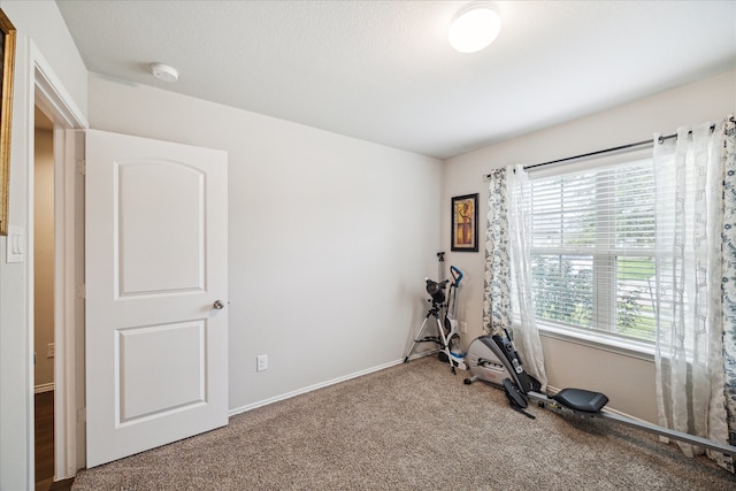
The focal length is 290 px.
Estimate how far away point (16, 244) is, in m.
0.999
